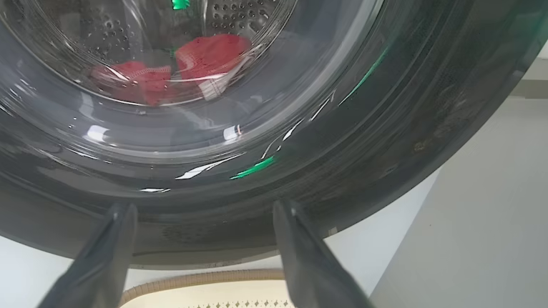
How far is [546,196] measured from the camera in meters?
0.913

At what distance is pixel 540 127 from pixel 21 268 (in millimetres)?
1433

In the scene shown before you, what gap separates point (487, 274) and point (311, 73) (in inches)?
22.90

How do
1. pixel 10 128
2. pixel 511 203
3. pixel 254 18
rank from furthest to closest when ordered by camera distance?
pixel 511 203 → pixel 254 18 → pixel 10 128

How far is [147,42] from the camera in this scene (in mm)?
323

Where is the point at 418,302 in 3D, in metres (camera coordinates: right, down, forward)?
(0.233, 0.244, 0.598)

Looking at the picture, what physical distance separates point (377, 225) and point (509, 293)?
15.45 inches

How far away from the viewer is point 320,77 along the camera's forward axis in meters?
0.301

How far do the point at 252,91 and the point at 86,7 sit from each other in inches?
6.46

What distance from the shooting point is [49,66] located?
28.7cm

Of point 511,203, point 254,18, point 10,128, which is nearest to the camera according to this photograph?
point 10,128

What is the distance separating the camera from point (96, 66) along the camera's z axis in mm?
315

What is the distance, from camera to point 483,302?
623mm

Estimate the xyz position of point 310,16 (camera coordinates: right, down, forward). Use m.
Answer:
(0.028, -0.112, 0.303)

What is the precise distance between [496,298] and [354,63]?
22.17 inches

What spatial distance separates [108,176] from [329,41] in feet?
0.697

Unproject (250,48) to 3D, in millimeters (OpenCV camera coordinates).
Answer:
(-22, -98, 336)

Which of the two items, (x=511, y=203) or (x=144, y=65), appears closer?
(x=144, y=65)

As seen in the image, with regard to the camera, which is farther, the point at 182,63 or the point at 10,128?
the point at 182,63

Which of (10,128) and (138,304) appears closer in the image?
(10,128)

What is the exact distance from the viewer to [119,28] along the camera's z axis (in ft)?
1.008

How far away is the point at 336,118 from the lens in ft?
0.960

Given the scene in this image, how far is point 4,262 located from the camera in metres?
0.314
